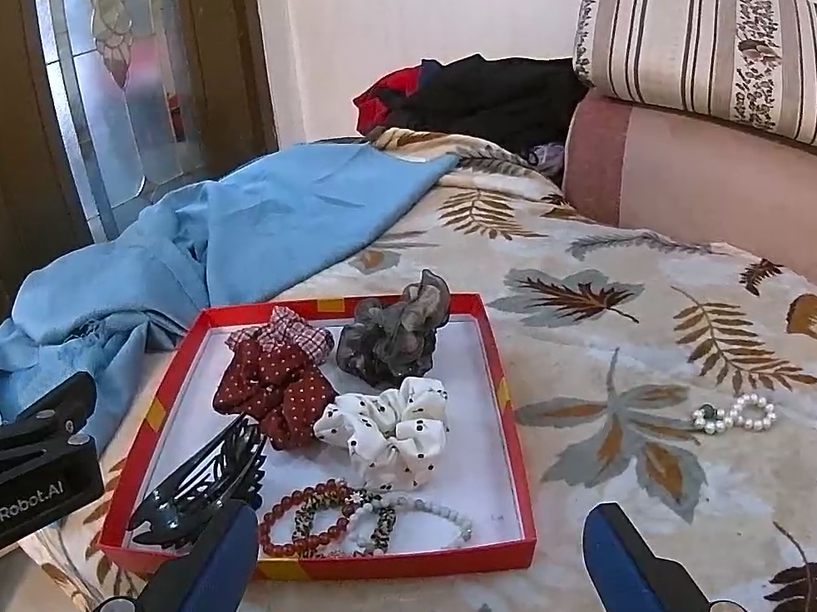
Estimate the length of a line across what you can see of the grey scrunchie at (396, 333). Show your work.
True span: about 9.7 cm
Edge pixels: (367, 383), (431, 272)
Span in the image = sqrt((431 - 367)^2 + (383 - 272)^2) = 128 px
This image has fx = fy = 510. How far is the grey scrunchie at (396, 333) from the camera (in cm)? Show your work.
Depth = focal length * true span / span in the image = 510 * 9.7 / 128 = 38.6 cm
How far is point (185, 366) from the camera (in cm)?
41.3
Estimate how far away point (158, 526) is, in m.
0.268
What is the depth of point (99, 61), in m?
0.783
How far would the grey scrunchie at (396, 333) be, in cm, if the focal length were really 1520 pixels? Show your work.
Depth = focal length * true span / span in the image = 1520 * 9.7 / 128 = 115.2 cm
